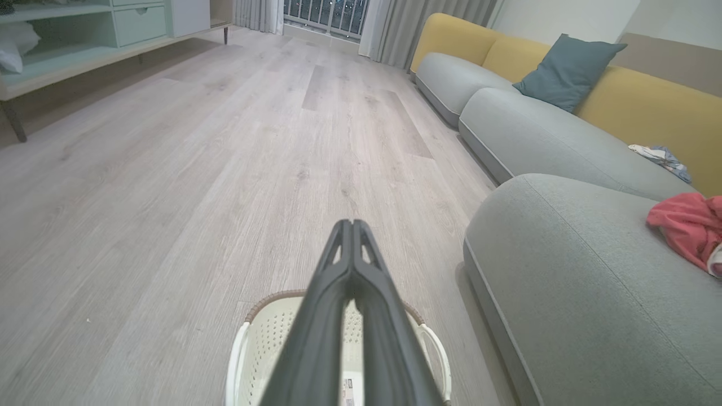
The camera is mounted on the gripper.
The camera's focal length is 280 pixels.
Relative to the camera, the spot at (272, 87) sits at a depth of 1.68 m.
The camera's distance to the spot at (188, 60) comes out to 1.72 m.
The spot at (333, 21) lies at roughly 3.40 m from the camera.
